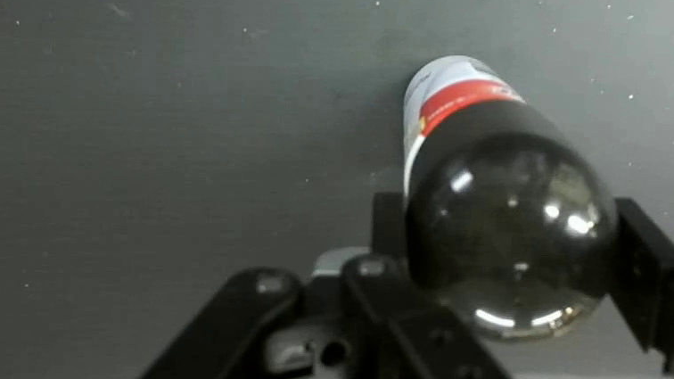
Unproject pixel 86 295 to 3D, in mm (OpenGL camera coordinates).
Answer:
(-141, -60, -386)

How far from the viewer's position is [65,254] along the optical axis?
37.9 centimetres

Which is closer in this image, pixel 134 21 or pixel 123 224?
pixel 134 21

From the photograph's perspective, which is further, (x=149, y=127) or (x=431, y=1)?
(x=149, y=127)

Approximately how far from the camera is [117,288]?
0.383 m

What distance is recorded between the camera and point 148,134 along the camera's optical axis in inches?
13.89

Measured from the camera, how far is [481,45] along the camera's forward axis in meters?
0.322

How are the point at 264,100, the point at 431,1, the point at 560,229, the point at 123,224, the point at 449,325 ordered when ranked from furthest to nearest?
the point at 123,224
the point at 264,100
the point at 431,1
the point at 560,229
the point at 449,325

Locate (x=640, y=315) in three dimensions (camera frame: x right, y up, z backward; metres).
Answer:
(0.066, -0.027, -0.138)

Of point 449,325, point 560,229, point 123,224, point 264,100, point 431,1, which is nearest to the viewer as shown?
point 449,325

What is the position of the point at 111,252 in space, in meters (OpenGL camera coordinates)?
(-0.124, -0.035, -0.377)

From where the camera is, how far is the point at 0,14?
34.0 cm

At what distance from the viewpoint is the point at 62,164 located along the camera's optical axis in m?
0.362

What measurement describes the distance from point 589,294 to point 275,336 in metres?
0.076

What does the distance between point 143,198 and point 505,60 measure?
206mm

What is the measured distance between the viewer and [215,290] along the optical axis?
0.379 m

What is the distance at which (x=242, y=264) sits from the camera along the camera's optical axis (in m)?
0.372

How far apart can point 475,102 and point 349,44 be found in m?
0.152

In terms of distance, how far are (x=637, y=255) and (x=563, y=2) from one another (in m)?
0.208

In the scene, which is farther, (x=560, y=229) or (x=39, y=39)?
(x=39, y=39)

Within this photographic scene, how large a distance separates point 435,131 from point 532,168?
4.2 cm

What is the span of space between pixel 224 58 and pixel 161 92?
1.49 inches

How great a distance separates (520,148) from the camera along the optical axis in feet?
0.493
